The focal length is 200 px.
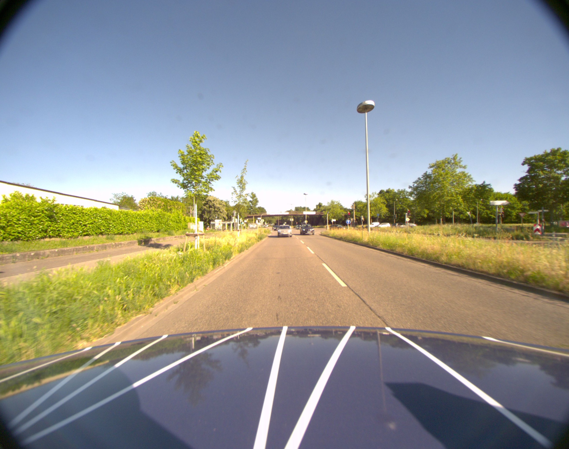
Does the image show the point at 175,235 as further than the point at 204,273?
Yes

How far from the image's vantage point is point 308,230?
30.6 meters

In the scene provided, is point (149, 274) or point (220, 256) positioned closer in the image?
point (149, 274)

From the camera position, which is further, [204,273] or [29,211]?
[29,211]

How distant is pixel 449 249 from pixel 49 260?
15.6 metres

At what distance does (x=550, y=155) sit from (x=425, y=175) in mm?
14772

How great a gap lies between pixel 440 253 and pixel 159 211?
21494 mm

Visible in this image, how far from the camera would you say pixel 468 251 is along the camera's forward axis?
7.19 metres

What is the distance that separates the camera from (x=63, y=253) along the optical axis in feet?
27.6

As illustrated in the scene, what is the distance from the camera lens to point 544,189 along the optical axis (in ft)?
90.9

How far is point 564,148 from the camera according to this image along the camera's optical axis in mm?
27518

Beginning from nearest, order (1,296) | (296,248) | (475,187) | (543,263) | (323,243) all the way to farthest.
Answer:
(1,296)
(543,263)
(296,248)
(323,243)
(475,187)

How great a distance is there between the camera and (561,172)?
28.2 metres

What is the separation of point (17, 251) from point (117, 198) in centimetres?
5282

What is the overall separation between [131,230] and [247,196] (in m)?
9.03

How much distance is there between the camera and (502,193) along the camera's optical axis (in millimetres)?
72265

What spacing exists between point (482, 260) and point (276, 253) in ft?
28.2

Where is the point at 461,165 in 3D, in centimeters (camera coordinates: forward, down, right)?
(3577, -1096, 3144)

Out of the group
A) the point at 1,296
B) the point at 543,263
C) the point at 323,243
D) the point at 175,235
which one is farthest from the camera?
the point at 175,235

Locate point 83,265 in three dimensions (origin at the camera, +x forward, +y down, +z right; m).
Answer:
(7.41, 1.42, -7.51)

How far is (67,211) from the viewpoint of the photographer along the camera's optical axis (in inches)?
397

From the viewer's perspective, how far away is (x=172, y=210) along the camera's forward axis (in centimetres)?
2439

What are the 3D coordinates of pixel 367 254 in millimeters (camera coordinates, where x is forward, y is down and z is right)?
(10273, 1408, 4187)
